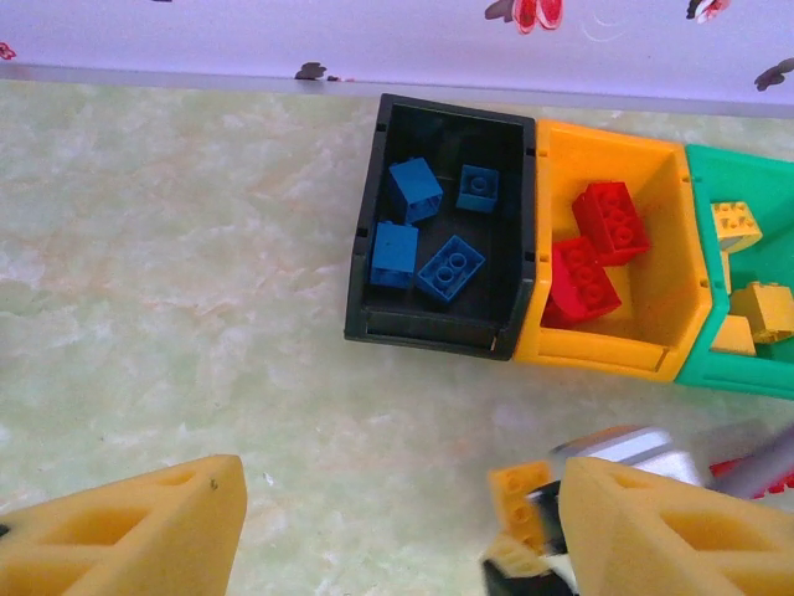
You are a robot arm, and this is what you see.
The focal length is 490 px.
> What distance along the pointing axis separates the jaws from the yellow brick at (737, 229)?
311 millimetres.
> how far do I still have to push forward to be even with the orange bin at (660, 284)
262 millimetres.
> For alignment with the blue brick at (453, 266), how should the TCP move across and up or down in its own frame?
Right 37 millimetres, then down 90 millimetres.
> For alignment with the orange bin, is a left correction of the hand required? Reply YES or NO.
NO.
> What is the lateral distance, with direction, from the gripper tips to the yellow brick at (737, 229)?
Right 273 millimetres.
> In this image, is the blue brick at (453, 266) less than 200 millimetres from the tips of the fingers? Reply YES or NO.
NO.
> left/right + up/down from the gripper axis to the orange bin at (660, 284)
Right 194 millimetres, then down 99 millimetres.
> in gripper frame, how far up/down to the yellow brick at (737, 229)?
Down 72 millimetres.
